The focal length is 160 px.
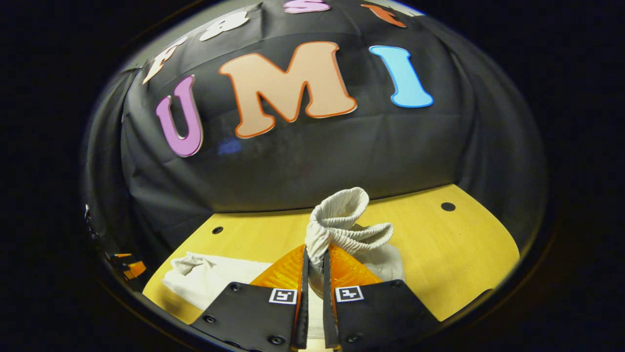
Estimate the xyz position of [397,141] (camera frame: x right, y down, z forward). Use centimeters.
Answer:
(28.0, -14.3, 44.9)

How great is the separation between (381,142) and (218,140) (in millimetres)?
551

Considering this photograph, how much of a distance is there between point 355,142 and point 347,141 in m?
0.026

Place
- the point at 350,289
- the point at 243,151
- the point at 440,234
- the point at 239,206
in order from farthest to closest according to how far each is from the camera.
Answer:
the point at 239,206 > the point at 243,151 > the point at 440,234 > the point at 350,289

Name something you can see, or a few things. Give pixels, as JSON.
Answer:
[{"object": "elastic waist", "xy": [342, 222]}]

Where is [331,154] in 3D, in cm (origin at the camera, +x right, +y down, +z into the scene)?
(6.0, -9.2, 48.9)

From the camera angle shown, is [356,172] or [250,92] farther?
[356,172]

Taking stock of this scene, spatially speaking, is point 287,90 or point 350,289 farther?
point 287,90

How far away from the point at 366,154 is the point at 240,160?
43.2 centimetres

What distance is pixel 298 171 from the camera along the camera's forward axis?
20.69 inches

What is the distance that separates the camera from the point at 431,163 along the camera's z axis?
49.1 cm

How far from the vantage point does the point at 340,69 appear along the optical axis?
32.7 centimetres

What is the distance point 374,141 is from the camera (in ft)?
1.497

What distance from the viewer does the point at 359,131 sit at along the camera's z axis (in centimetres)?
43.8

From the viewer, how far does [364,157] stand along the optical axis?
492mm

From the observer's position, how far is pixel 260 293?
58mm

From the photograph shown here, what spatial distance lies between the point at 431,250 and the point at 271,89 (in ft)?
2.241

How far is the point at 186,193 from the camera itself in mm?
612
